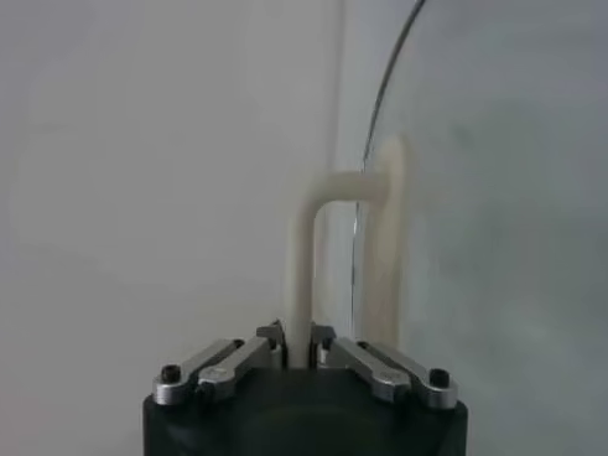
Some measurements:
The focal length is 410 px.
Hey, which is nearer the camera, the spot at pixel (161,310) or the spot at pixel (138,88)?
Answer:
The spot at pixel (138,88)
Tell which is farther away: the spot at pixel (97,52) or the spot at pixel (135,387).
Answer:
The spot at pixel (135,387)
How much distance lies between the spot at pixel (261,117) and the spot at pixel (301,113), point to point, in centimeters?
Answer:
Approximately 5cm
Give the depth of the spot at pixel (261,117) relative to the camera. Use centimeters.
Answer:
Approximately 50cm
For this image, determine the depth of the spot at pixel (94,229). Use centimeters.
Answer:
Approximately 51cm
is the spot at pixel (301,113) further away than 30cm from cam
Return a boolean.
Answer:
True
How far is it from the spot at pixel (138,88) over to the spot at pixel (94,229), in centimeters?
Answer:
Approximately 19cm
